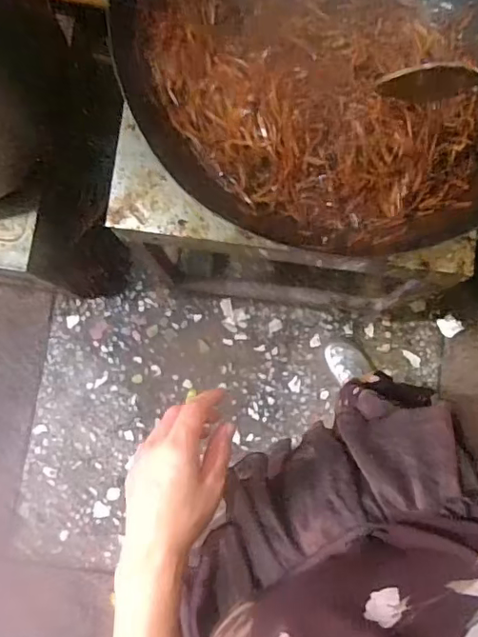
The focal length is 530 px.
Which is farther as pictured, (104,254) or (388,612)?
(104,254)

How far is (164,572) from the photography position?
14.87 inches

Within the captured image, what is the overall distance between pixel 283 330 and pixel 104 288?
47.7 centimetres

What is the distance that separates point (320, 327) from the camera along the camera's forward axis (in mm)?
1422

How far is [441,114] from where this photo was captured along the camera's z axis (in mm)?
594

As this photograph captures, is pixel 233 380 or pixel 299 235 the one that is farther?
pixel 233 380

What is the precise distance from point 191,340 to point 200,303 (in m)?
0.101

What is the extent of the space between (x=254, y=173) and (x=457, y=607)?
1.693ft

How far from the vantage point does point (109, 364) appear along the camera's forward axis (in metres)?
1.440

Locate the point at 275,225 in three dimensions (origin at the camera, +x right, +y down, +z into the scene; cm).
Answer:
(4.7, -11.4, 66.4)

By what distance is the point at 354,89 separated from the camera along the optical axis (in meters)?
0.564

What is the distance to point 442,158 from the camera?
0.622 m

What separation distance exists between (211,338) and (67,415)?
0.410m

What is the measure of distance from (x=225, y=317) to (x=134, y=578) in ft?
3.525

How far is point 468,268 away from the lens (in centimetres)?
75.3

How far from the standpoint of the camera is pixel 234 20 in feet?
2.413

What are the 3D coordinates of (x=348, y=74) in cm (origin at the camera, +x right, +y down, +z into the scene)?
(12.0, -26.2, 57.9)

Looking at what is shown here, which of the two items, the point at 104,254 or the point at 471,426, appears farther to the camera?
the point at 104,254

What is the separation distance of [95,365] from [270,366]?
452 mm

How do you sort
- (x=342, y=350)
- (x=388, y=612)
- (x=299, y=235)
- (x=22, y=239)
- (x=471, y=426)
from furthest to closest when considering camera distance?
(x=342, y=350)
(x=22, y=239)
(x=299, y=235)
(x=471, y=426)
(x=388, y=612)

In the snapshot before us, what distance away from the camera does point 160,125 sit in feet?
2.147

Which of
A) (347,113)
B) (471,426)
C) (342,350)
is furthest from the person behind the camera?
(342,350)

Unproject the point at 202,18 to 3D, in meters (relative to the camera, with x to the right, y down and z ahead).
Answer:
(-0.044, -0.382, 0.713)
